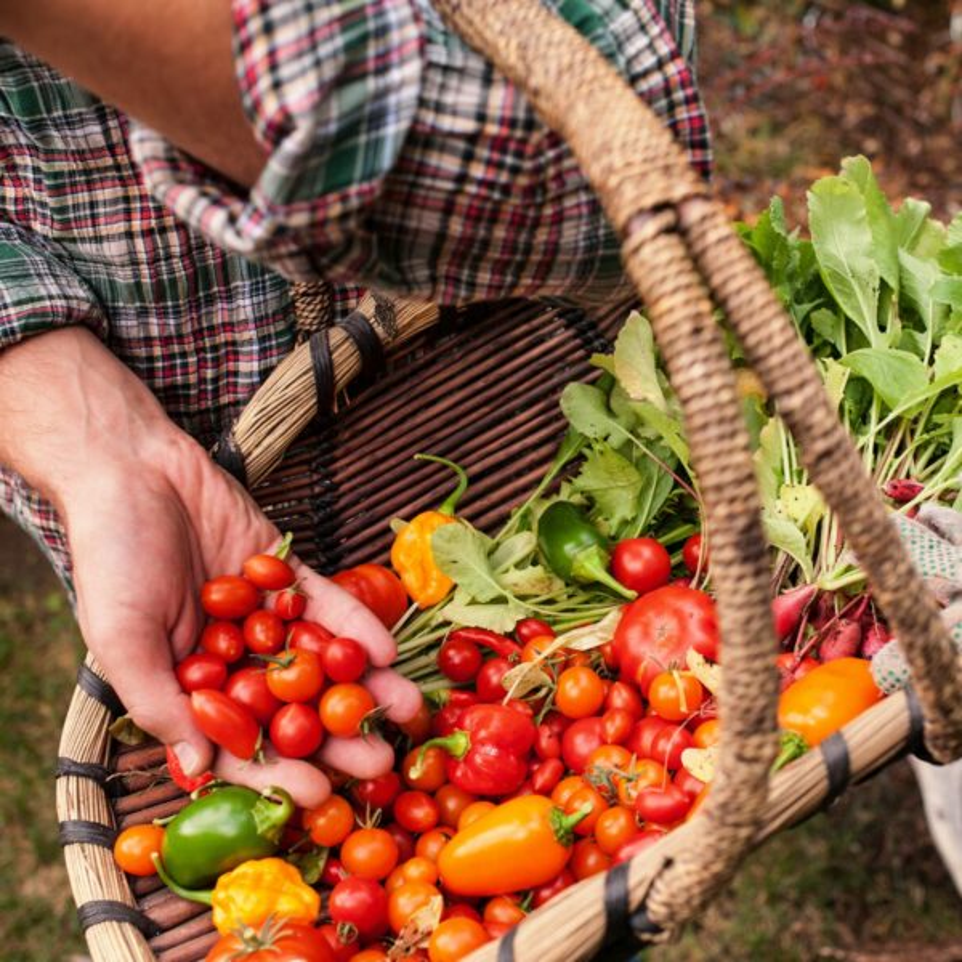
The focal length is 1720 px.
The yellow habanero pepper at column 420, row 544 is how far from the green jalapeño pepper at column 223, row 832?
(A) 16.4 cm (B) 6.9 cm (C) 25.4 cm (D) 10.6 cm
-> (A) 16.4 cm
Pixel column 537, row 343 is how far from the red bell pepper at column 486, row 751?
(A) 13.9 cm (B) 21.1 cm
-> (B) 21.1 cm
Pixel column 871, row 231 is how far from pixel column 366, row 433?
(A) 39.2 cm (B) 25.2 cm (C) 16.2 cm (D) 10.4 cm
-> (B) 25.2 cm
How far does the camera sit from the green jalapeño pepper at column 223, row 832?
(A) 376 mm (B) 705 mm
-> (B) 705 mm
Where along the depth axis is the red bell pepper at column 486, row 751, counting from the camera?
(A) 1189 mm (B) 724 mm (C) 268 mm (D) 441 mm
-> (B) 724 mm
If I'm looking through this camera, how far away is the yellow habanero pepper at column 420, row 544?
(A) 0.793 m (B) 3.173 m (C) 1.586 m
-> (A) 0.793 m
